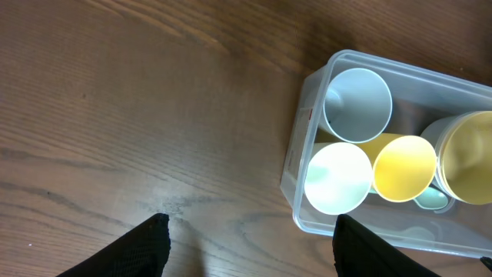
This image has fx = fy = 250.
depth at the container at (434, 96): 31.2 centimeters.
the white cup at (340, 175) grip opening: 6.9 centimeters.
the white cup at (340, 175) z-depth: 26.6 centimeters.
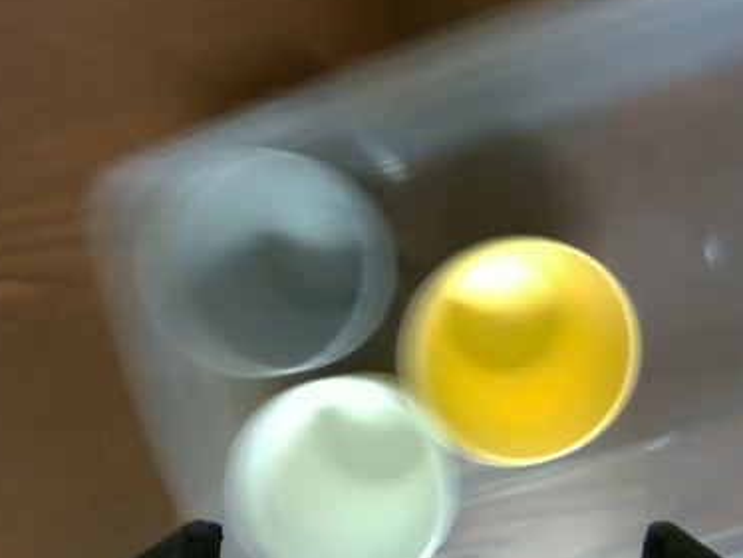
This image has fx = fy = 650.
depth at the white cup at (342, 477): 23.1 centimeters.
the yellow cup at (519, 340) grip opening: 7.6 centimeters.
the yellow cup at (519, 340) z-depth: 23.5 centimeters.
